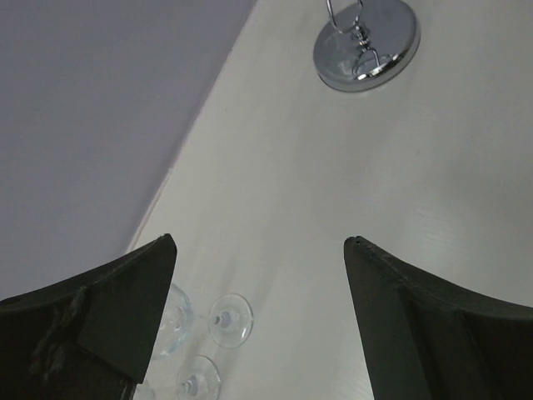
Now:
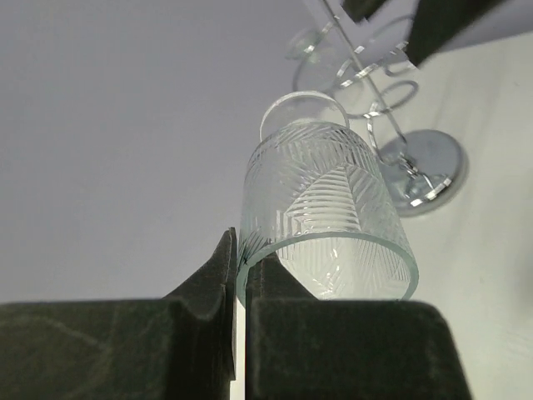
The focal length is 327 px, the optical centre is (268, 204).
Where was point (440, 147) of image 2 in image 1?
[395, 18]
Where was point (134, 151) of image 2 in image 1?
out of view
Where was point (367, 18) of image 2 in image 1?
moved
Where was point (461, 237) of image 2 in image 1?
[402, 113]
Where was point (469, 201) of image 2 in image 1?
[414, 77]
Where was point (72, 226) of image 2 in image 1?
out of view
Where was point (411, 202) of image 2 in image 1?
[358, 77]
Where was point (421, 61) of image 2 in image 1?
moved
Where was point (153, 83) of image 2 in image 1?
out of view
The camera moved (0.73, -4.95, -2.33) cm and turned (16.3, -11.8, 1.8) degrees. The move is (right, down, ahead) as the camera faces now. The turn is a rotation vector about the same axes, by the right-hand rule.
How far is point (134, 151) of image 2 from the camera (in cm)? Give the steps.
Match in image 1: out of view, so can't triangulate
Depth by eye ≈ 48.5 cm
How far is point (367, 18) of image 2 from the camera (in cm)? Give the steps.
Match in image 1: it moved, so can't triangulate
Depth by eye ≈ 13.4 cm
